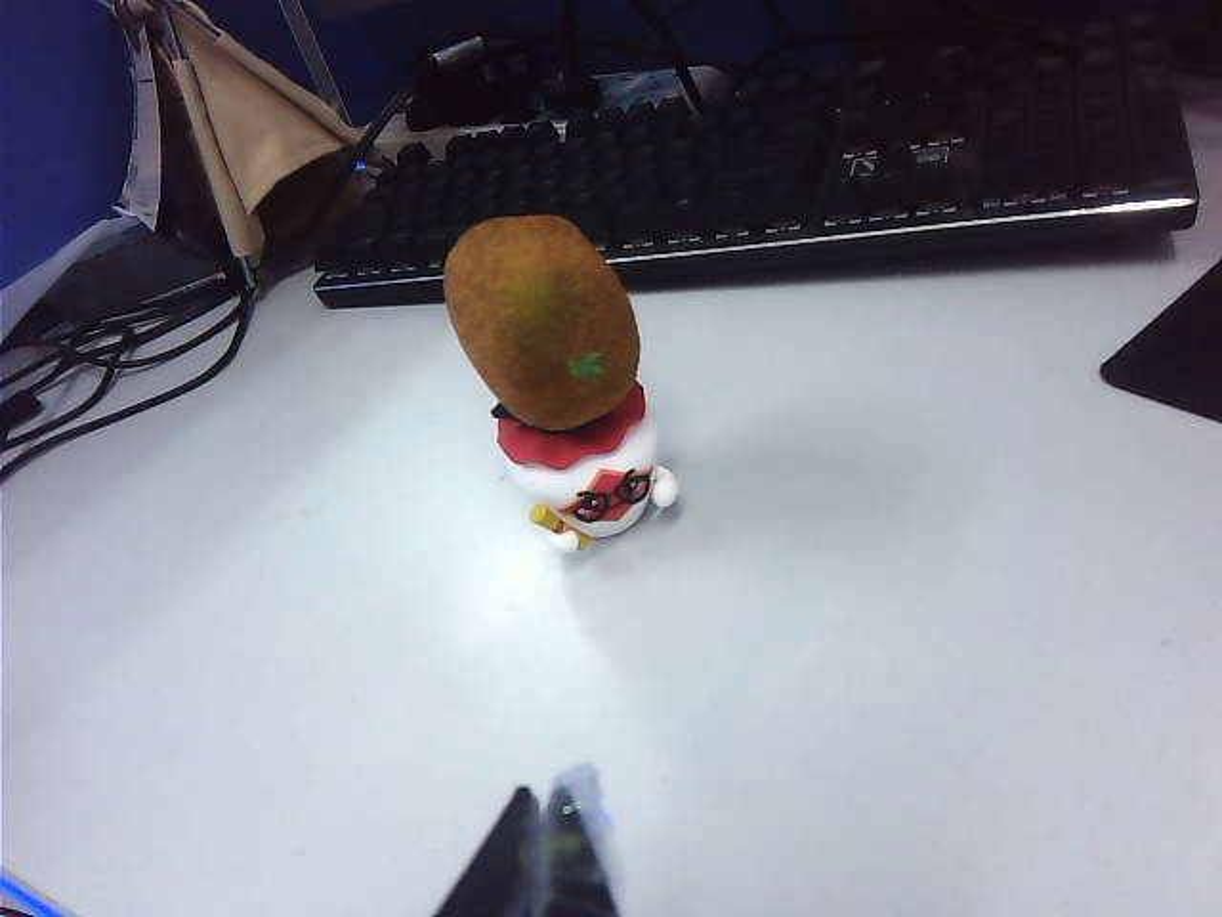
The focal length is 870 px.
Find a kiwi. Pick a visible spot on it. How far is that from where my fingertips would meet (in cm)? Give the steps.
Where the fingertips would meet: at (540, 794), depth ≈ 9.6 cm
Kiwi: at (541, 310), depth ≈ 23.6 cm
Ahead = object depth − fingertip depth = 23.6 − 9.6 = 14.0 cm
Right of the fingertips ≈ -1.3 cm
Down from the fingertips ≈ -7.7 cm
Total distance = √(ahead² + right² + down²) = √(14.0² + (-1.3)² + (-7.7)²) = 16.0 cm
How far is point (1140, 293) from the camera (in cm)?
33.6
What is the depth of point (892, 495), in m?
0.285
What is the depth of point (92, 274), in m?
0.562
